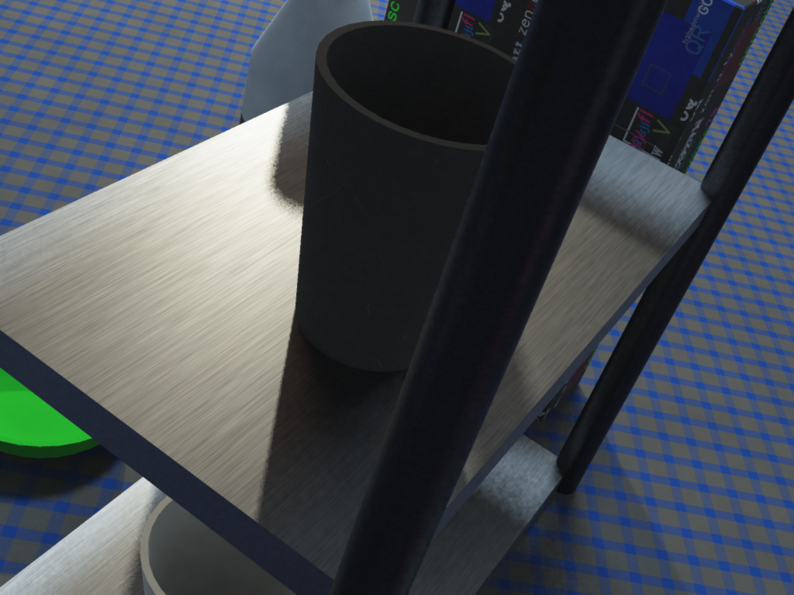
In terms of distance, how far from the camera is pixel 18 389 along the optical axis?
0.57 m

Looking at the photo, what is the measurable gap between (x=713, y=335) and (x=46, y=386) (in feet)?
1.95

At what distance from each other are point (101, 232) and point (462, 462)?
0.19 m

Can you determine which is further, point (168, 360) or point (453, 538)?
point (453, 538)

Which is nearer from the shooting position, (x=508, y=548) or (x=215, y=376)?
(x=215, y=376)

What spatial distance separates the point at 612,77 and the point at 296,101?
31.0 cm

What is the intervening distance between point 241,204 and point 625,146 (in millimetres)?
212

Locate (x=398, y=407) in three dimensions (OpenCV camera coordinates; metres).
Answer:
(0.000, 0.024, 0.212)

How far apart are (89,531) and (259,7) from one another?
67.5cm

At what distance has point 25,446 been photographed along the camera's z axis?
502mm

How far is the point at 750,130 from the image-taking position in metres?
0.45

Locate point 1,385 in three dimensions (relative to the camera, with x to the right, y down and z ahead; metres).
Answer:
(-0.224, 0.050, 0.565)

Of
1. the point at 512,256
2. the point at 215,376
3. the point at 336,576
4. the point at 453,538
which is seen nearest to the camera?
the point at 512,256

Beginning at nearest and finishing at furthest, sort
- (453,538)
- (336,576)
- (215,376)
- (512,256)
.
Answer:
(512,256) < (336,576) < (215,376) < (453,538)

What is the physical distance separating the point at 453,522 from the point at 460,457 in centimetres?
35.3

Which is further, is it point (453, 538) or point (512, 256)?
point (453, 538)

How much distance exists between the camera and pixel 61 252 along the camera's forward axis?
335 mm

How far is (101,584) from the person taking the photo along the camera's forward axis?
47.3 centimetres

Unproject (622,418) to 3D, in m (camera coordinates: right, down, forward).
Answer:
(0.153, 0.083, 0.678)

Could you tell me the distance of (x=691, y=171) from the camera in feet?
3.22

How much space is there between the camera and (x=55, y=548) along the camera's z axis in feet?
1.58

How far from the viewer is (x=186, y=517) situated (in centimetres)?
43.5

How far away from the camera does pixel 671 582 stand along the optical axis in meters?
0.58
